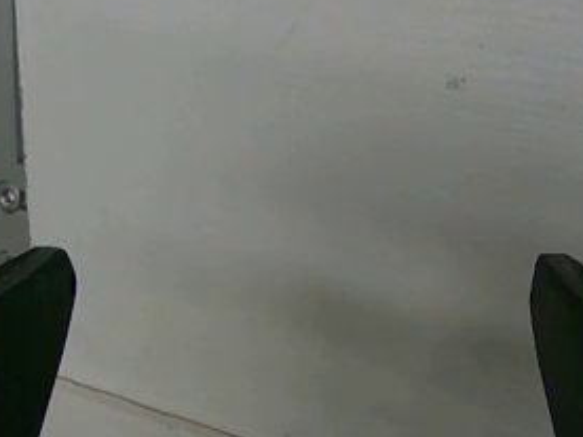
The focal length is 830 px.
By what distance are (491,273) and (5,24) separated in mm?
199

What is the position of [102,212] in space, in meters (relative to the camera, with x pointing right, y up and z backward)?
(-0.066, 0.002, -0.292)

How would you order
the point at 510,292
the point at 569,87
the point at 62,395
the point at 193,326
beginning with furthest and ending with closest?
the point at 62,395, the point at 193,326, the point at 510,292, the point at 569,87

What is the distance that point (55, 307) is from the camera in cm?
14.7

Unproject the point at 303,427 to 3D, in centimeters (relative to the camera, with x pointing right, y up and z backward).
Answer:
(0.4, -7.0, -28.2)

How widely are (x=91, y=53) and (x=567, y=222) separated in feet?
0.525

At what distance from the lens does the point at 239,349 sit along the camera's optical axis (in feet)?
0.931

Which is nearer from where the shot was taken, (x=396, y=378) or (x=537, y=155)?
(x=537, y=155)

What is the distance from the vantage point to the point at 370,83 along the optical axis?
235 mm

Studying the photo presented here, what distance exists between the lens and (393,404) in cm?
26.3

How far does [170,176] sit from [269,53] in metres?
0.056

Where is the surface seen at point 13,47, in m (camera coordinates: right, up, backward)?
(-0.103, 0.064, -0.309)

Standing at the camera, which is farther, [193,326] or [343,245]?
[193,326]

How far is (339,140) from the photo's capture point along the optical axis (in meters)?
0.244

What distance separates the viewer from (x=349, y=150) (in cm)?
24.4

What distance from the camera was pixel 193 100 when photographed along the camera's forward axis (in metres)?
0.263

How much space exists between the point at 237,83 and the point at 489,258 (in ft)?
0.301

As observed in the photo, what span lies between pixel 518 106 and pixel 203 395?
152mm

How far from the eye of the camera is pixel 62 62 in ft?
0.924

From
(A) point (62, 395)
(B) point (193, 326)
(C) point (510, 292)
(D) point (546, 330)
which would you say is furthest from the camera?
(A) point (62, 395)

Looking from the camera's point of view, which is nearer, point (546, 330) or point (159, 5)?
point (546, 330)

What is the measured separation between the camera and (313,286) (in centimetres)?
26.3
